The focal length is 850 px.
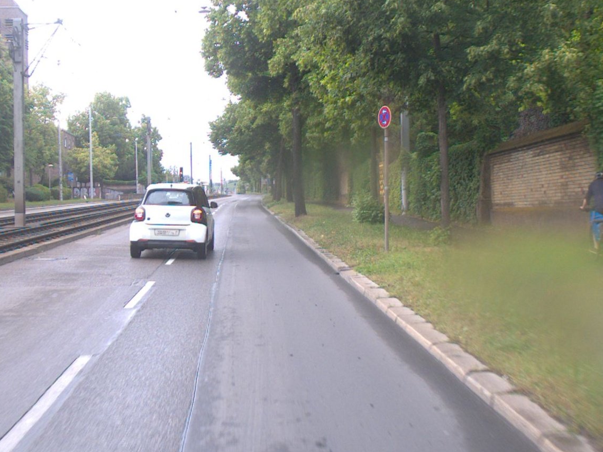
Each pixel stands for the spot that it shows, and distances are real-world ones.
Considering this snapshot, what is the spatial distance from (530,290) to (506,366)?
3505 millimetres

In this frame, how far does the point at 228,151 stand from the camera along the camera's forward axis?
66.9 m

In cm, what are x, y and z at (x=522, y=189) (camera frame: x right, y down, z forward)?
(601, -96, 2359)

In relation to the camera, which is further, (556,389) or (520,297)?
(520,297)

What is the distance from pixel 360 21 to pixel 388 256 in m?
5.42

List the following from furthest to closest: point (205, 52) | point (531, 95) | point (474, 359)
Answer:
point (205, 52), point (531, 95), point (474, 359)

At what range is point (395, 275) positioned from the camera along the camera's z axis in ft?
43.0

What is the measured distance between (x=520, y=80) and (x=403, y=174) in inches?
854

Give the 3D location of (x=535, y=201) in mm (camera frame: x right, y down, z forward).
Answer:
(6062, -622, 22519)

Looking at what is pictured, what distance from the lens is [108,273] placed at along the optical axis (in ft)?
49.9

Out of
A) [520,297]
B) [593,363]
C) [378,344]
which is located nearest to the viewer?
[593,363]

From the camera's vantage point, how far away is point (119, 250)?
20.0m

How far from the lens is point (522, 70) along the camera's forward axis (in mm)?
16057

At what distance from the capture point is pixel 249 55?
33106 millimetres

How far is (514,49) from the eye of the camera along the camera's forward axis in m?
16.6

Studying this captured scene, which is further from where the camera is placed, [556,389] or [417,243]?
[417,243]

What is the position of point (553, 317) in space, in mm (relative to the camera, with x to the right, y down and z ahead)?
(2396, 827, 8309)

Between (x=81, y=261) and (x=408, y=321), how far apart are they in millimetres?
9291

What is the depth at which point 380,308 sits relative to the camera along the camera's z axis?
11.0 metres

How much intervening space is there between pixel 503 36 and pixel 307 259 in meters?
5.77

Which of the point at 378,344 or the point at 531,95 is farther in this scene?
the point at 531,95

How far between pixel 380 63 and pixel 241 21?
16328 mm

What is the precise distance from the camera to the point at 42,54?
101ft
